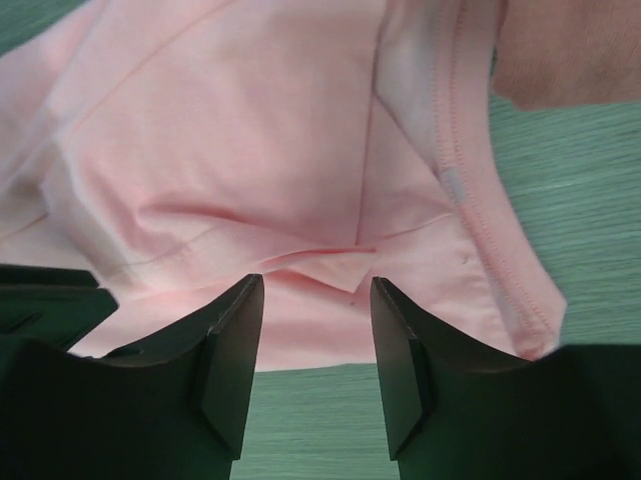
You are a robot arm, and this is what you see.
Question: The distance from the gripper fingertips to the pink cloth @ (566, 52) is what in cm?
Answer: 10.4 centimeters in a straight line.

